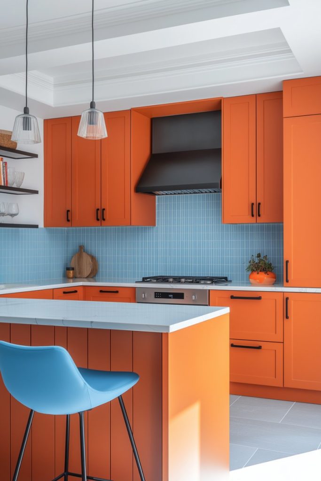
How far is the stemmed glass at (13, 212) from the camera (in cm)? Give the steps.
Opposite edges: (12, 202), (12, 219)
True size ~ 14.3 cm
Size in pixels = 219 - 202 = 17 px
Focal length ~ 510 px
Depth = focal length * true size / size in pixels = 510 * 14.3 / 17 = 429.0 cm
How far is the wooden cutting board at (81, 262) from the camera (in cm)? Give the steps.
Opposite edges: (81, 245), (81, 279)
True size ~ 35.6 cm
Size in pixels = 279 - 245 = 34 px
Depth = focal length * true size / size in pixels = 510 * 35.6 / 34 = 534.0 cm
